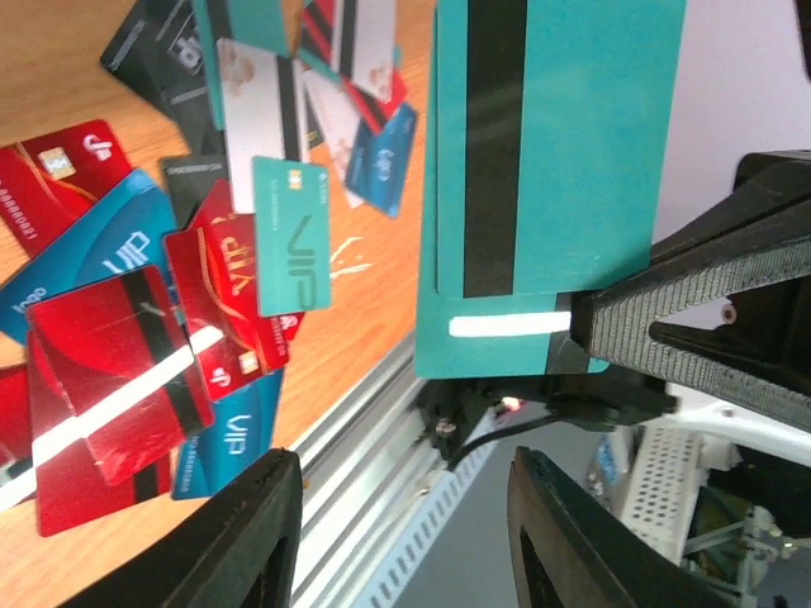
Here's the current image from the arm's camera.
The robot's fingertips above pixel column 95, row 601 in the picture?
Yes.
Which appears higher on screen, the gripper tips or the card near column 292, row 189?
The card near column 292, row 189 is higher in the photo.
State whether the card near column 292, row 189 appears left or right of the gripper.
With the gripper as reference, the card near column 292, row 189 sits to the left.
